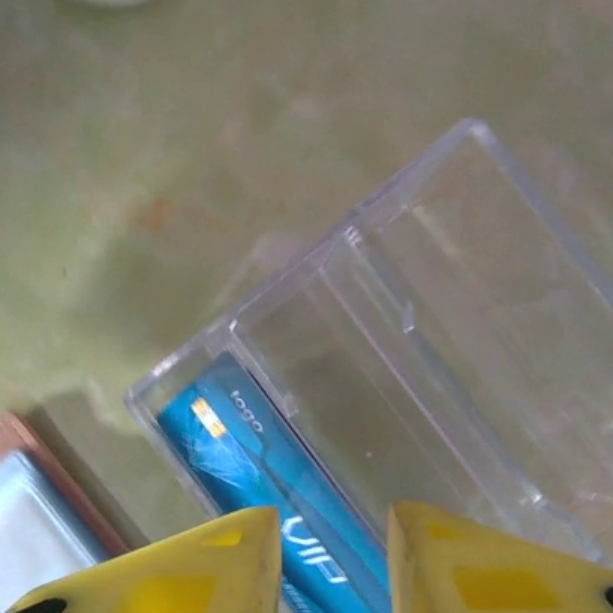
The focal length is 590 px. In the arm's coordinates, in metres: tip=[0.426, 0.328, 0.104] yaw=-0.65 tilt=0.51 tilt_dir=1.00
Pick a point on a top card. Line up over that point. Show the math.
Top card: at (276, 484)
Where the gripper would land: (346, 442)
Gap right in the picture ≈ -0.016 m
Gap up in the picture ≈ -0.005 m
Picture right, in the arm's axes = (cos(yaw), sin(yaw)) = (cos(-0.65), sin(-0.65)) = (0.796, -0.605)
Picture up, in the arm's axes = (-sin(yaw), cos(yaw)) = (0.605, 0.796)
Move = gap right × picture right + gap up × picture up = -0.016 × (0.796, -0.605) + (-0.005) × (0.605, 0.796) = (-0.016, 0.006) m
Target = tip + move = (0.426, 0.328) + (-0.016, 0.006) = (0.410, 0.334) m
Distance to move = √((-0.016)² + 0.006²) = 0.017 m
Lined up before moving (within 0.02 m)? 0.017 < 0.02, so yes
